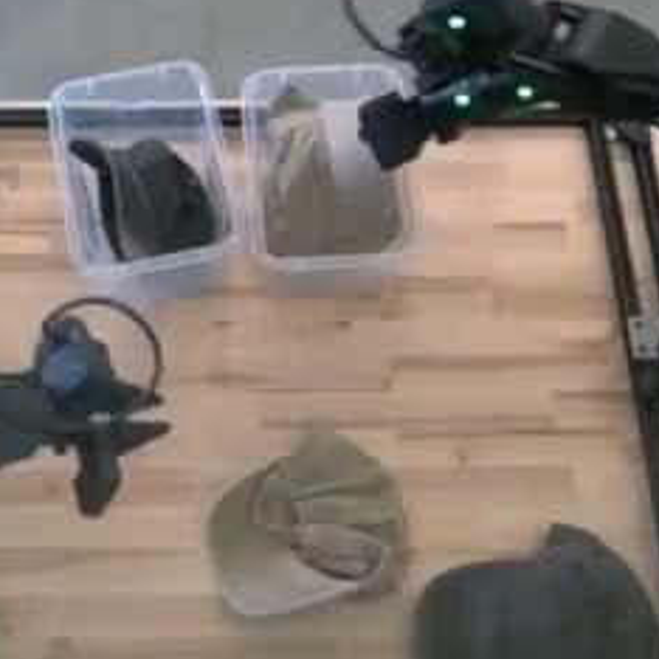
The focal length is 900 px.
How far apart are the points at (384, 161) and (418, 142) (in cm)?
3.5
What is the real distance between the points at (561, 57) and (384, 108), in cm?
15.2
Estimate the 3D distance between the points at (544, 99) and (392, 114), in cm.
12.6
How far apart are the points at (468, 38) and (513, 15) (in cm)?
3.9
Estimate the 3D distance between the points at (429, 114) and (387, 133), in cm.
6.4
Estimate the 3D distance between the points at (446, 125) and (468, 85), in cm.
4.8
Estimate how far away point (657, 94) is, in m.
0.67
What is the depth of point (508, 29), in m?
0.72
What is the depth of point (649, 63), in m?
0.68
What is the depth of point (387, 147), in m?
0.78
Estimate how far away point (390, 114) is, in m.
0.78
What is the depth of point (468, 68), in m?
0.78
